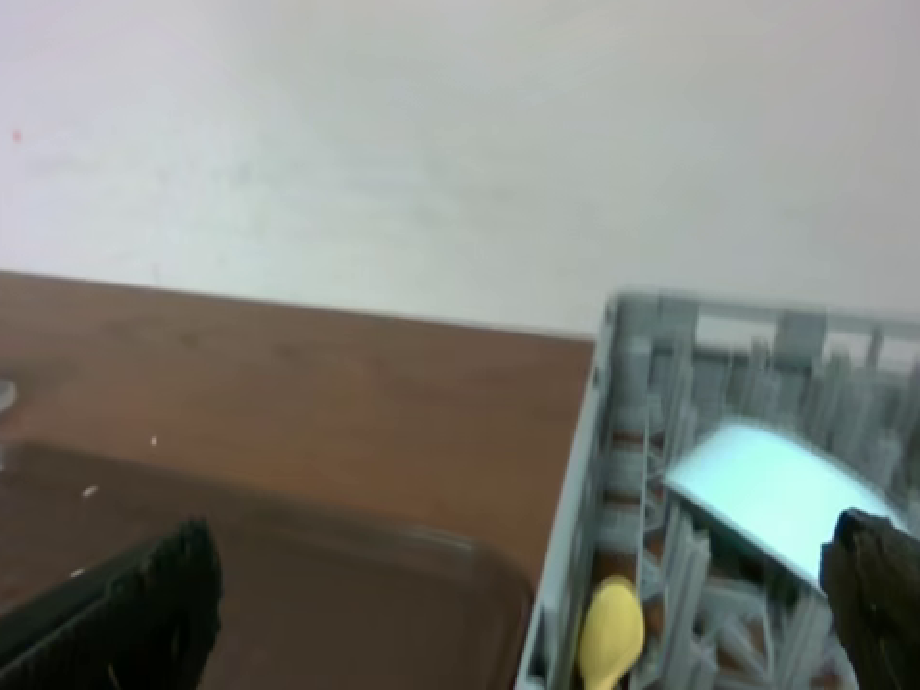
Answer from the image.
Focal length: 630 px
The yellow spoon is located 9.1 inches from the end effector's fingertips.
